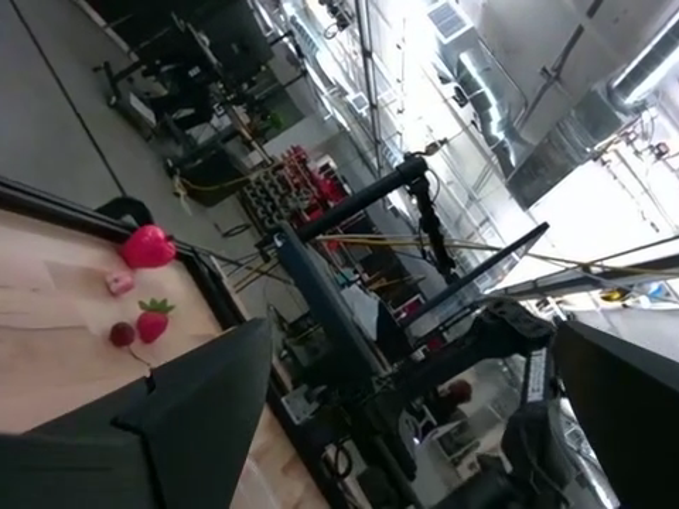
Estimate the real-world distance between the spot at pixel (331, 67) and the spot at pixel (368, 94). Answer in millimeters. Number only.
491

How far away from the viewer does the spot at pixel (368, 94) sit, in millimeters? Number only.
4800

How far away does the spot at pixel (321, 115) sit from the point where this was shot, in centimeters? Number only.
478.1

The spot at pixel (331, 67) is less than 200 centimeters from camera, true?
no

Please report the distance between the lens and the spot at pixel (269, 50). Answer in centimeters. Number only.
417.1

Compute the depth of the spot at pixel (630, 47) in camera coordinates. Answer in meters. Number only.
2.485

